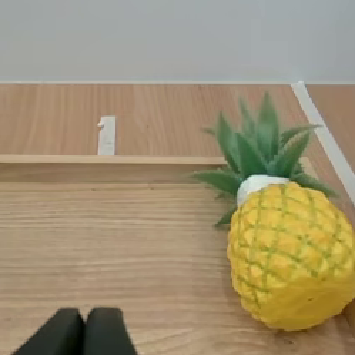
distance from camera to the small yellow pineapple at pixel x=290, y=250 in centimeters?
23.0 centimetres
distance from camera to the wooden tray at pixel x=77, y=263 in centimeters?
29.0 centimetres
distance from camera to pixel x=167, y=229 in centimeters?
31.5 centimetres
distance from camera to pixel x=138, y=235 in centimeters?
30.9 centimetres
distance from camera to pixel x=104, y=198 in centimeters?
33.4 centimetres
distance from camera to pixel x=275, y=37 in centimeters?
46.8 centimetres
